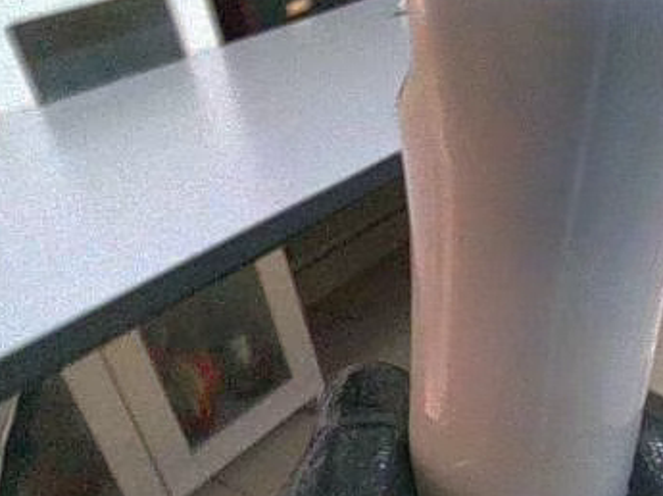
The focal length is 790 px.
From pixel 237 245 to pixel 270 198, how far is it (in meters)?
0.045

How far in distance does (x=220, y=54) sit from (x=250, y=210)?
0.592 meters

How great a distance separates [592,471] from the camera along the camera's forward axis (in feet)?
0.205

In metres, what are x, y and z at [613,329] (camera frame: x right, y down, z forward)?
(0.022, 0.006, 0.058)

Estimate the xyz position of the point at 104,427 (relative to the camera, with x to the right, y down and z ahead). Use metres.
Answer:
(-0.309, 0.248, 1.090)

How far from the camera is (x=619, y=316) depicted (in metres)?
0.058

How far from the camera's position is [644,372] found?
6.2cm

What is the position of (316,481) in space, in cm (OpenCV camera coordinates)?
(-0.1, 1.9, 6.2)

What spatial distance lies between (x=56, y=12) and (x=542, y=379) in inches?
42.63

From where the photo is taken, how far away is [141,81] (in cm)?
91.9

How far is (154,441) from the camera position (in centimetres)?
114.2

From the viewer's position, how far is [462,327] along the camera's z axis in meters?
0.061

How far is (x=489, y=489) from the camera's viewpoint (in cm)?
6.4

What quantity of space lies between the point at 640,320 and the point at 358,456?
0.084 feet

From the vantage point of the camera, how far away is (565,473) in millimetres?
62

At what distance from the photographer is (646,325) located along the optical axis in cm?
6.0
